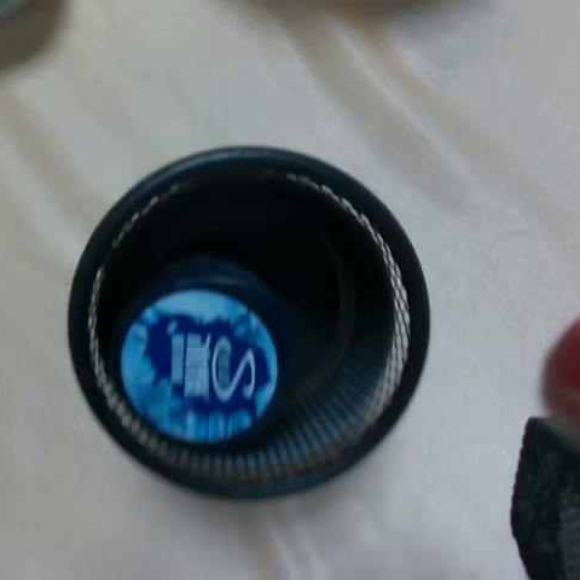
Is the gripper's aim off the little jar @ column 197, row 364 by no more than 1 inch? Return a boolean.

true

